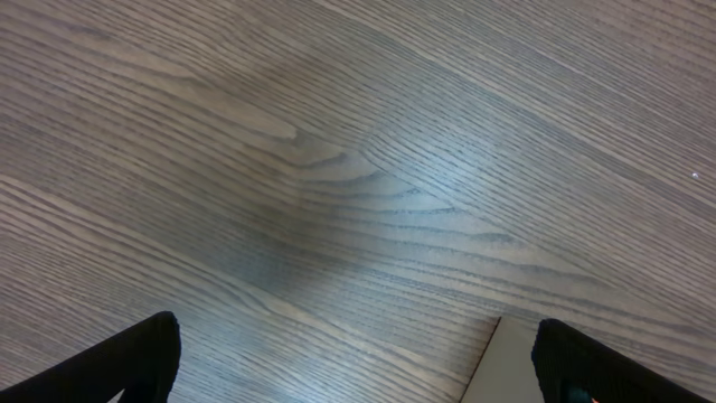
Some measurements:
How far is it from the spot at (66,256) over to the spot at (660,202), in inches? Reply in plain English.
The actual distance between the spot at (66,256) and the spot at (660,202) is close to 18.3 in.

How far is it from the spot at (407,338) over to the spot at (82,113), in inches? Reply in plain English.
The actual distance between the spot at (407,338) and the spot at (82,113) is close to 11.7 in.

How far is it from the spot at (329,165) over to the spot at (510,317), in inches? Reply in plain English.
The actual distance between the spot at (329,165) and the spot at (510,317) is close to 7.5 in.

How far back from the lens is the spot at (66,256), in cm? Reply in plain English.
Measured from the camera, the spot at (66,256) is 26.8 cm away.

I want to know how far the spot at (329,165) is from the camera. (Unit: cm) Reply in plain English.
The distance between the lens and the spot at (329,165) is 27.3 cm.

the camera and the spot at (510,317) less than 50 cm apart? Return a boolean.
true

